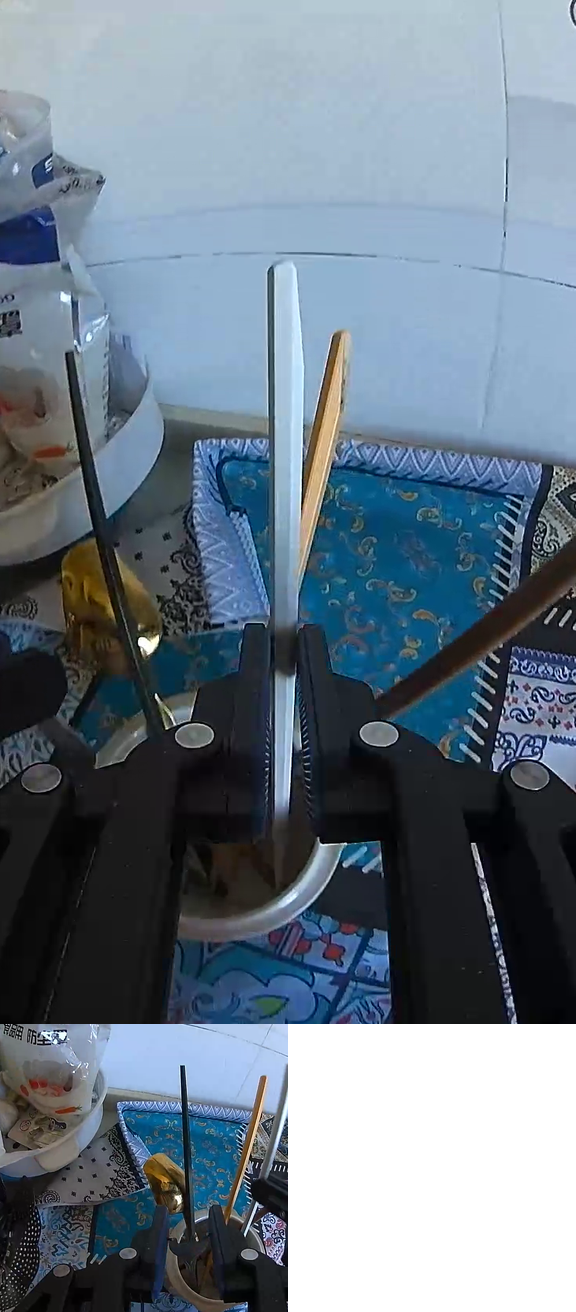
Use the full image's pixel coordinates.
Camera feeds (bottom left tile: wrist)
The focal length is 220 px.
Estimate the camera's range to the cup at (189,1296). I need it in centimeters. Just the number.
15.0

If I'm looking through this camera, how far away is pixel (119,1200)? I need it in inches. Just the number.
11.3

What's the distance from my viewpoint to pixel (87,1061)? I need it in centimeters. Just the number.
18.9

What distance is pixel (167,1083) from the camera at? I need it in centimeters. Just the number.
32.1

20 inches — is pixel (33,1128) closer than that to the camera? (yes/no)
yes

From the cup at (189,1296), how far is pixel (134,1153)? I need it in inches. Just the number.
7.3

